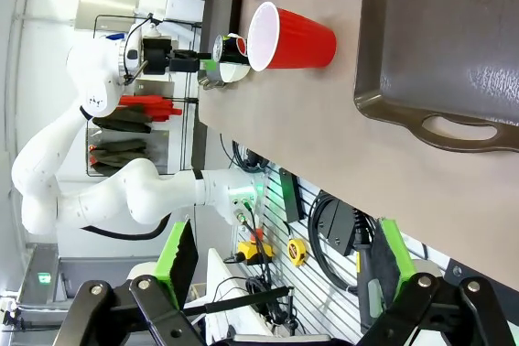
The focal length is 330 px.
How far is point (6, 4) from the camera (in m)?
2.281
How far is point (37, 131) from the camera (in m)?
3.225
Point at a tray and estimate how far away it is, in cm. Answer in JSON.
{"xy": [464, 21], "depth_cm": 28.0}
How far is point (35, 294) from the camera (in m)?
3.004
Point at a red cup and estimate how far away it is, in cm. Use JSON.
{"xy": [286, 39], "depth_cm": 41.5}
